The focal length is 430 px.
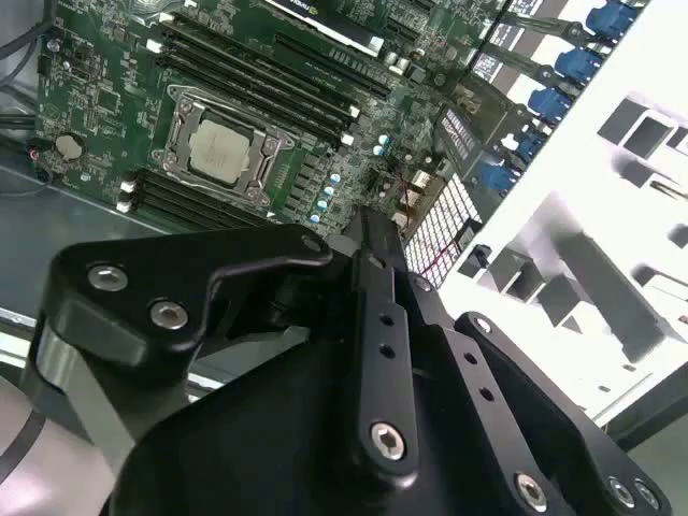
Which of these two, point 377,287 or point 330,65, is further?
point 330,65

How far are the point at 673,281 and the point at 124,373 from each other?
1.572 ft

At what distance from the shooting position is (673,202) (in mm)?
365

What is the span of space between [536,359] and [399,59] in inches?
14.87

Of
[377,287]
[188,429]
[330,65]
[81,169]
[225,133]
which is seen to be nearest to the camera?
[188,429]

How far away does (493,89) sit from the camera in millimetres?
244

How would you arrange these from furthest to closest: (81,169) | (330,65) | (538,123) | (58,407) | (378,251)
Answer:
(81,169) > (330,65) > (538,123) > (378,251) > (58,407)

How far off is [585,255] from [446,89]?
0.193m

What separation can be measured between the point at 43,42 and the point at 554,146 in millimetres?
347

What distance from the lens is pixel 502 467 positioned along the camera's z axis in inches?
2.64

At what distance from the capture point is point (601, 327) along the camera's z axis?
44.2 cm

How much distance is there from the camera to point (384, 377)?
0.078 meters

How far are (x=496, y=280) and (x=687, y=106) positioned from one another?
20.0 centimetres

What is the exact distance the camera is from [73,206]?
1.202ft

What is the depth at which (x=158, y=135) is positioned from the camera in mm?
339

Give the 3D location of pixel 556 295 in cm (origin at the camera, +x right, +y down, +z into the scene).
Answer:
(20.5, 3.9, 40.7)

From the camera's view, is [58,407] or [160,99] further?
[160,99]

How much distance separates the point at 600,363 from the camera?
482mm

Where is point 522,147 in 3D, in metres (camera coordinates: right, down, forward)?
(0.093, -0.055, 0.218)

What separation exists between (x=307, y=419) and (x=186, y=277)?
36 millimetres

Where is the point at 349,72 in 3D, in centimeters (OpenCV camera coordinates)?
(0.5, -13.2, 30.8)

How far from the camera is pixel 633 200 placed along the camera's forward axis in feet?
1.198

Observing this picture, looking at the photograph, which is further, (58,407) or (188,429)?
(58,407)
